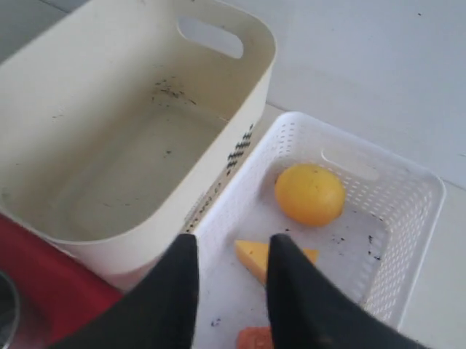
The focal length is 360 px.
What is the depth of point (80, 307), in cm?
31.0
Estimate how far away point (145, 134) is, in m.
0.415
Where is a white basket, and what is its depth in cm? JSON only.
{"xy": [407, 240], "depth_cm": 29.2}
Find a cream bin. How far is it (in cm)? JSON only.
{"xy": [130, 145], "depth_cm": 40.7}
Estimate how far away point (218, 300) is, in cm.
31.8
